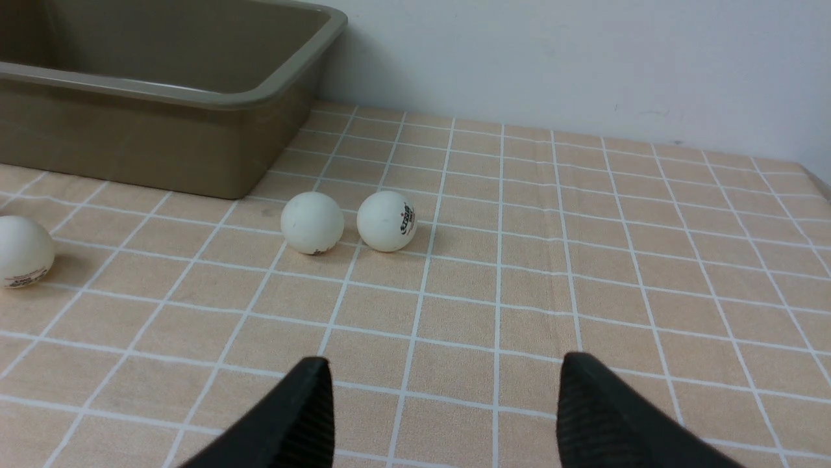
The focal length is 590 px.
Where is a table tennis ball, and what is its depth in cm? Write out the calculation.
Position in the image: (313, 215)
Opposite edges: (283, 208), (340, 237)
Size in pixels = √((340 − 283)² + (237 − 208)²) = 64 px
True size ≈ 3.9 cm
Depth = focal length × true size ÷ size in pixels = 590 × 3.9 ÷ 64 = 36.0 cm
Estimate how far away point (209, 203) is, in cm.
42.1
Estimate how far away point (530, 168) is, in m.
0.510
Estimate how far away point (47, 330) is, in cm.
31.2
